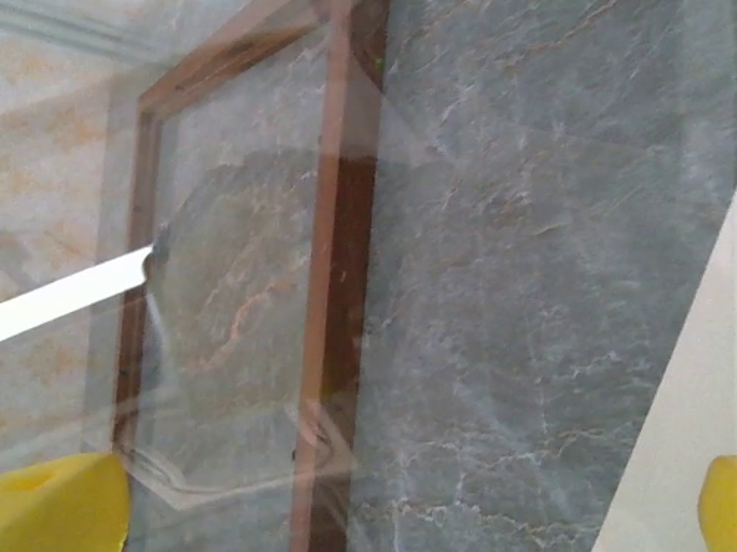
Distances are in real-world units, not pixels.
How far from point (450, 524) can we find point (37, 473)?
0.377ft

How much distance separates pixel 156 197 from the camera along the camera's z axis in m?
0.470

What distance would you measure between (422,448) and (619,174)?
10.1cm

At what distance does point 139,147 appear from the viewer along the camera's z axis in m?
0.528

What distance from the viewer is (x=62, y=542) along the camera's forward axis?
8.2cm

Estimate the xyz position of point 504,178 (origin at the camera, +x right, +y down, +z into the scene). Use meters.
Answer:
(0.038, -0.027, 0.156)

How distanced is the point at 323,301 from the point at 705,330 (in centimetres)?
12.7

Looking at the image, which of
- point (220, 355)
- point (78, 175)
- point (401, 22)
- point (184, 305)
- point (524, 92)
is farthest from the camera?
point (78, 175)

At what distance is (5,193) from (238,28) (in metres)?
0.527

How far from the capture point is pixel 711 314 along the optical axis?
0.105 metres

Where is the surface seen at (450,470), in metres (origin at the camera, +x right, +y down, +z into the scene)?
(0.024, 0.057, 0.167)

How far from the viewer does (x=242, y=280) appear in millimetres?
309

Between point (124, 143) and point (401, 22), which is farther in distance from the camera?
point (124, 143)

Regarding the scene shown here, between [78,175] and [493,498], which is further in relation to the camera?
[78,175]

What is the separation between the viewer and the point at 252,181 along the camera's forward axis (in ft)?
1.006

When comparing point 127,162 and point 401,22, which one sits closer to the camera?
point 401,22

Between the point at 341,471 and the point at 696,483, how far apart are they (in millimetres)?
131

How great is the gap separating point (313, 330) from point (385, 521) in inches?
2.71

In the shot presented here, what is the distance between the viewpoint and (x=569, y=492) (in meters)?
0.132

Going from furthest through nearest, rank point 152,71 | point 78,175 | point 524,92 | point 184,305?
1. point 78,175
2. point 152,71
3. point 184,305
4. point 524,92

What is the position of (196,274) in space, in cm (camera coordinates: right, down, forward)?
(-10.8, -0.1, 37.2)

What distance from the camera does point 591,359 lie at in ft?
0.424

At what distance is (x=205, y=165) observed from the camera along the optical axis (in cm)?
37.2
